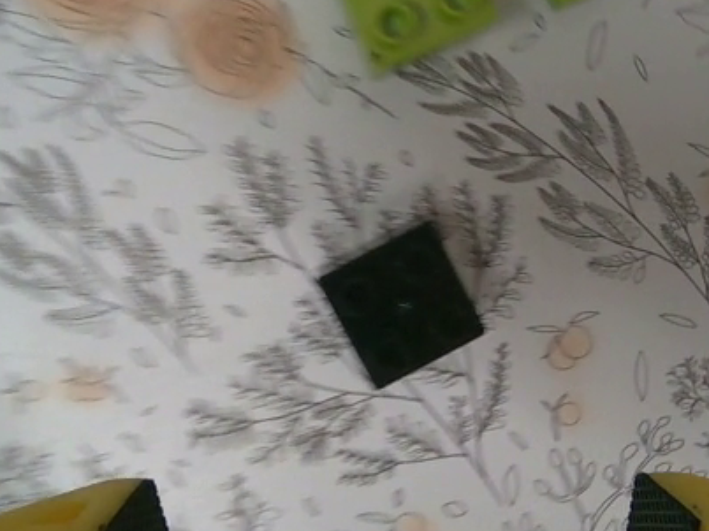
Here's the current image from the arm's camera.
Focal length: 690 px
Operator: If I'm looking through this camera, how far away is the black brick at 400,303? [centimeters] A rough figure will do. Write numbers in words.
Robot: sixteen centimetres
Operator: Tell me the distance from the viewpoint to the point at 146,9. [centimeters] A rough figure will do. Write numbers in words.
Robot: seventeen centimetres
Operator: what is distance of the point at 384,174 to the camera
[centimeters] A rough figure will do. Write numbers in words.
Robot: eighteen centimetres
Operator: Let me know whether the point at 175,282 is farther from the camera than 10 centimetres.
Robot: yes
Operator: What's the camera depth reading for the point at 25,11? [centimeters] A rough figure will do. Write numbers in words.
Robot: seventeen centimetres
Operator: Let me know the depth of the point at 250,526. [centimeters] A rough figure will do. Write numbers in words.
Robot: nineteen centimetres
